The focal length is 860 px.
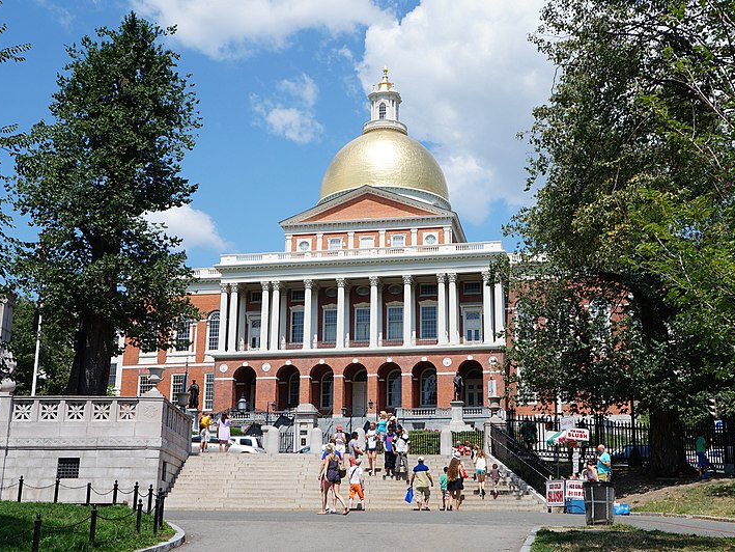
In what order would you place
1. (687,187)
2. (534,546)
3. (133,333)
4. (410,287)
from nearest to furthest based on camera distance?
(534,546) → (687,187) → (133,333) → (410,287)

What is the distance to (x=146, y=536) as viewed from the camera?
14350 millimetres

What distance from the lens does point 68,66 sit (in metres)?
28.1

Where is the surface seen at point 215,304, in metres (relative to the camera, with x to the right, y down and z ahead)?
(-13.20, 2.47, 74.40)

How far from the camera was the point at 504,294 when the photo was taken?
64244 millimetres

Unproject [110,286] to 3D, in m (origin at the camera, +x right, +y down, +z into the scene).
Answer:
(-7.83, 0.33, 26.22)

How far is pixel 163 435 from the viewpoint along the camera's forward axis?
23758 millimetres

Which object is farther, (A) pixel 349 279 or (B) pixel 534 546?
(A) pixel 349 279

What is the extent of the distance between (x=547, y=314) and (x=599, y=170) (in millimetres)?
7626

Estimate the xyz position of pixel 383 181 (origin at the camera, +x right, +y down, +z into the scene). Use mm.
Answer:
(1340, -8157, 73551)

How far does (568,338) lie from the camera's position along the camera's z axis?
29.9m

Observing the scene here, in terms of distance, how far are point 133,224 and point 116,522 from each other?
512 inches

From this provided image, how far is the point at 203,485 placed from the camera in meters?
25.9

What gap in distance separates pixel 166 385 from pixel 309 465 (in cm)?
4780

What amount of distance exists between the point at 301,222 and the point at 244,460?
4538 centimetres

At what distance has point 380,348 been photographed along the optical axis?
215ft

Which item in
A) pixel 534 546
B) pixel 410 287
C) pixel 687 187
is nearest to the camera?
pixel 534 546

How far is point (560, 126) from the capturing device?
25.6 m

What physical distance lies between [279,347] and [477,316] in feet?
52.2

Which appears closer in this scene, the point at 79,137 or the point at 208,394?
the point at 79,137

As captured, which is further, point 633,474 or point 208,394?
point 208,394

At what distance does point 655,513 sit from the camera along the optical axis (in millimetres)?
22616

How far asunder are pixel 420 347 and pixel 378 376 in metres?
4.17
